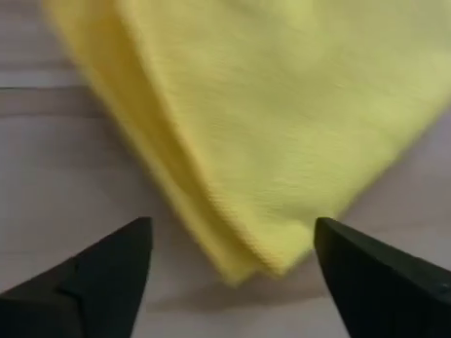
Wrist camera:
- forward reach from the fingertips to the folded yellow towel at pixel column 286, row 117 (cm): 5.6
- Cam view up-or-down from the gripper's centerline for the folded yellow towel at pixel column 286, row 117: up
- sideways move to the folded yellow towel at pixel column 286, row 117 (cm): right: 2.6
